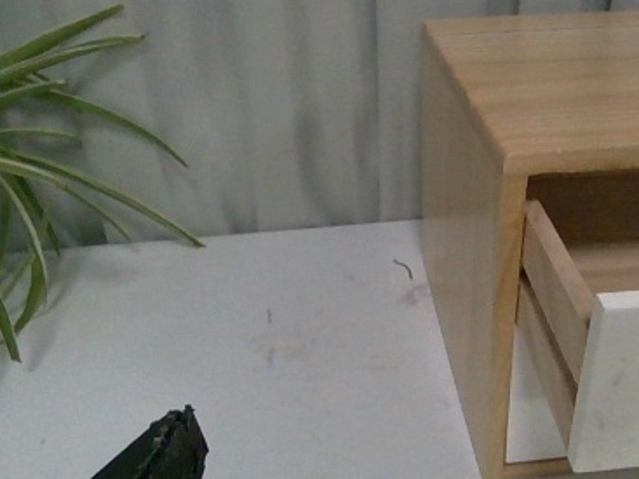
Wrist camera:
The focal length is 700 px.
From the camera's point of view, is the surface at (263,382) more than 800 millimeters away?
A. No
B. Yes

A. No

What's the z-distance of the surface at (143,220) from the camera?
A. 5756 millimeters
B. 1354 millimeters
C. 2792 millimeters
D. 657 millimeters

D. 657 millimeters

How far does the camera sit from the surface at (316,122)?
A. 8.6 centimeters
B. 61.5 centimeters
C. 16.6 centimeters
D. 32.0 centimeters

B. 61.5 centimeters

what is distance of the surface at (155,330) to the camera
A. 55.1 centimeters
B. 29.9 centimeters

A. 55.1 centimeters

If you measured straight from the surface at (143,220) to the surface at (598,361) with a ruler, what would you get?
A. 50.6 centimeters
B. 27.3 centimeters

A. 50.6 centimeters

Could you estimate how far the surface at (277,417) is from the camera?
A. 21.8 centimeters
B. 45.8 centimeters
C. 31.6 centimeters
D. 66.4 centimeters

B. 45.8 centimeters

